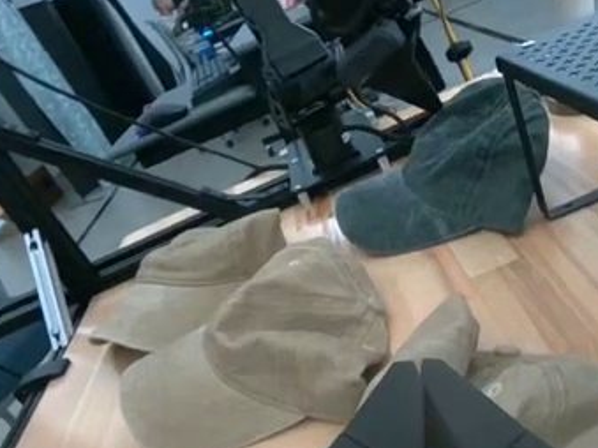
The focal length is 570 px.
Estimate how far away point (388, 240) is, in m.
0.524
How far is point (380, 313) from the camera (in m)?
0.440
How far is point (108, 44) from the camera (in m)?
3.818
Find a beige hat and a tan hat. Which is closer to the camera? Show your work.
Beige hat: at (558, 392), depth ≈ 28.2 cm
Tan hat: at (194, 272), depth ≈ 55.8 cm
Compare the depths: 28.2 < 55.8
Answer: beige hat
